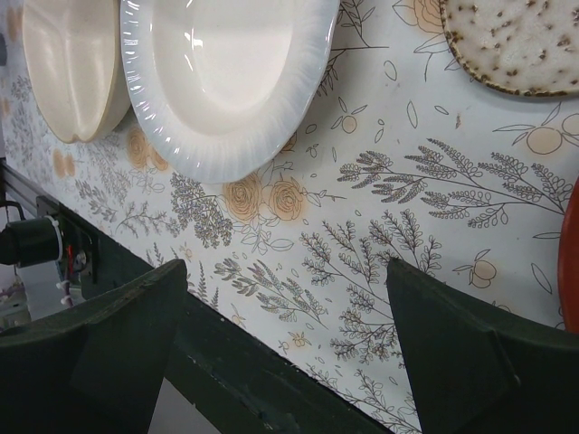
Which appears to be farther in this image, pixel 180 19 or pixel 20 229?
pixel 20 229

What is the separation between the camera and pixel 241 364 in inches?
11.55

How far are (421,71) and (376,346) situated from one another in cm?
14.9

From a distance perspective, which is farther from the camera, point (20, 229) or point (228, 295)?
point (20, 229)

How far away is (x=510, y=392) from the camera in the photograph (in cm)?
6.5

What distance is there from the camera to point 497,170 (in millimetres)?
152

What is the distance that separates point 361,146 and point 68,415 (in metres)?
0.17

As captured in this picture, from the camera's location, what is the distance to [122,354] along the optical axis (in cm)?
9.1

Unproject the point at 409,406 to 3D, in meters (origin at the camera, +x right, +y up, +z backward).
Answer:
(0.067, -0.105, -0.199)

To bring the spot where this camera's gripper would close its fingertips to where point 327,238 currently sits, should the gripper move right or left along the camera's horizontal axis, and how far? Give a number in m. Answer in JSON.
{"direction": "right", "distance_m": 0.024}

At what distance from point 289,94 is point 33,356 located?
0.15 m

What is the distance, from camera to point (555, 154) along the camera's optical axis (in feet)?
0.45

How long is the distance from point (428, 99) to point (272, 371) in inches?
8.48

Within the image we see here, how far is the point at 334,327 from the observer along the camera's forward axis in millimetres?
223

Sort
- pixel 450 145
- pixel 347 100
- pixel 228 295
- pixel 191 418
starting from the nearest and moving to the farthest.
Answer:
pixel 450 145 → pixel 347 100 → pixel 228 295 → pixel 191 418

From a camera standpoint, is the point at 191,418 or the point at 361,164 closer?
the point at 361,164

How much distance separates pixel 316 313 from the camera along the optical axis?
0.23 meters

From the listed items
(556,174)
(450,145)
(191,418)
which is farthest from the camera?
(191,418)

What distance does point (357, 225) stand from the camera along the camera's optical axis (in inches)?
7.88

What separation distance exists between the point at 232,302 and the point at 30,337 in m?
0.22

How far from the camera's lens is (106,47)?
30.8cm

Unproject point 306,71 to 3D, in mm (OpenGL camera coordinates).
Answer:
(7, 68, -162)

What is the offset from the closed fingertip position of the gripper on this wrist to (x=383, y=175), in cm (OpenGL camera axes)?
(5.0, 4.3, -3.6)

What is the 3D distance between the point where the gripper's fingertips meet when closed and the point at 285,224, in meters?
0.09

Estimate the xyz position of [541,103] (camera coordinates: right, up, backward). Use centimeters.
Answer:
(9.9, 4.6, -13.8)

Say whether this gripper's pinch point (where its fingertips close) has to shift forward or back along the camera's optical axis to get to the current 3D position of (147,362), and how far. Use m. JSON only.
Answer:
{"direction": "back", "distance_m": 0.042}

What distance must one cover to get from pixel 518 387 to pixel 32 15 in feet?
1.60
